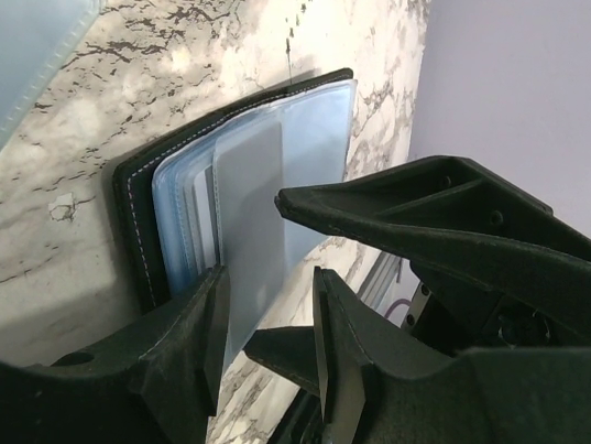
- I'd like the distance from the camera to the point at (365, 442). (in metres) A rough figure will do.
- Roughly 0.06 metres
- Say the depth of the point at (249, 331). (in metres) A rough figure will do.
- Roughly 0.20 metres
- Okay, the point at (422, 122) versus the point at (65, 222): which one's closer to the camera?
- The point at (65, 222)
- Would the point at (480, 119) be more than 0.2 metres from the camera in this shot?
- Yes
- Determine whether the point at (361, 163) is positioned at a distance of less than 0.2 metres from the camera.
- No
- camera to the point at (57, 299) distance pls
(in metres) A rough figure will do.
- Roughly 0.11 metres
